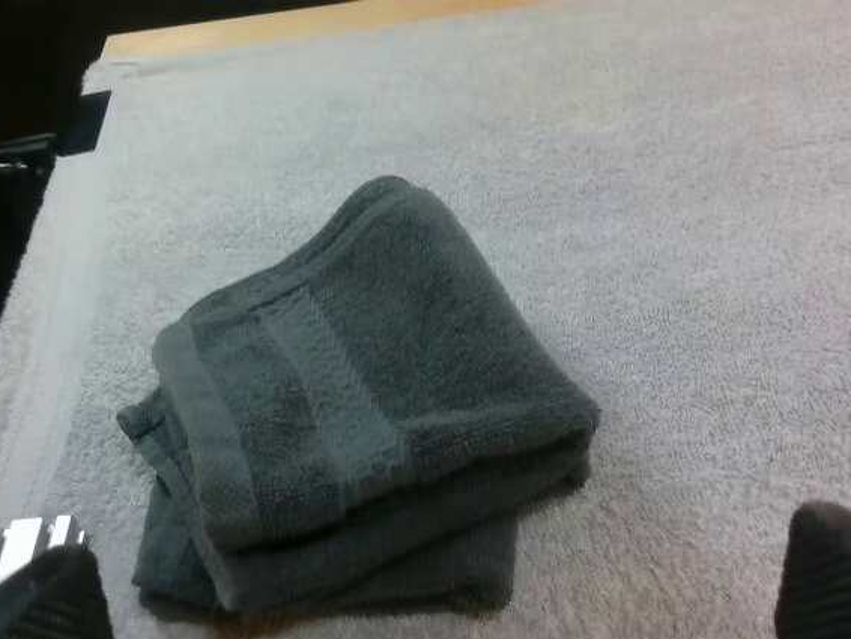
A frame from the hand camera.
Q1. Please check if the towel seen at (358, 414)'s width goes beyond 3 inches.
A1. yes

